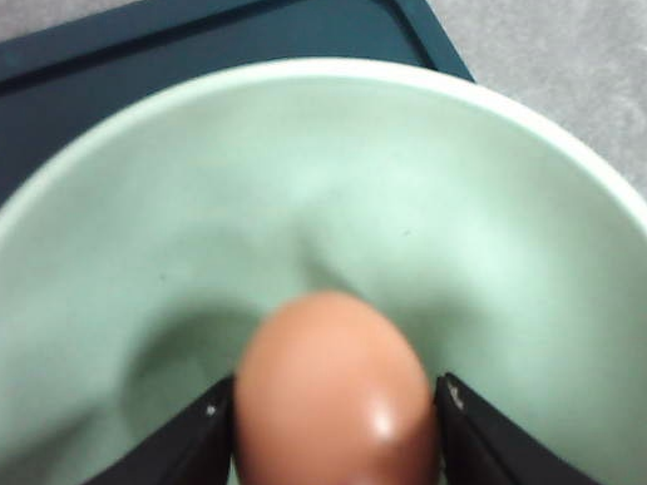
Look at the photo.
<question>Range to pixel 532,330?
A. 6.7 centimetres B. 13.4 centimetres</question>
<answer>B</answer>
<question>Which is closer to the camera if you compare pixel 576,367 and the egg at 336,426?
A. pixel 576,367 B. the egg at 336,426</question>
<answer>B</answer>
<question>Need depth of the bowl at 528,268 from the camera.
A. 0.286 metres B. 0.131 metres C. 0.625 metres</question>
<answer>B</answer>
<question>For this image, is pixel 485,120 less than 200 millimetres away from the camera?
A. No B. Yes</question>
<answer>B</answer>
